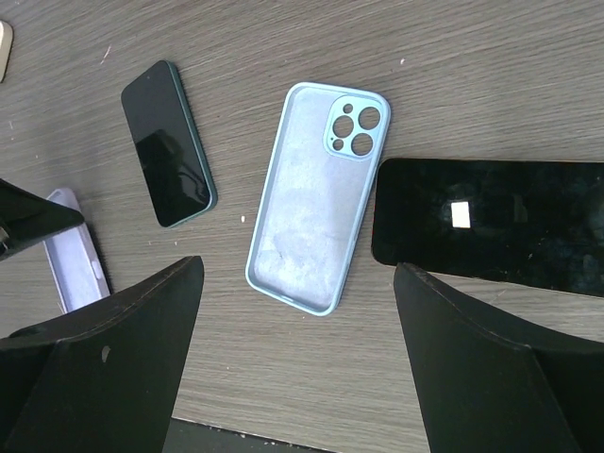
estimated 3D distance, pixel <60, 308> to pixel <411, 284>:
18 inches
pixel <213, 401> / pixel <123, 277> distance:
6 inches
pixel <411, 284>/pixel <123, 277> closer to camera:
pixel <411, 284>
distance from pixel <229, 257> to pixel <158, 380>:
9 inches
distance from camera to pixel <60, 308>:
17 inches
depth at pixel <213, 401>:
13 inches
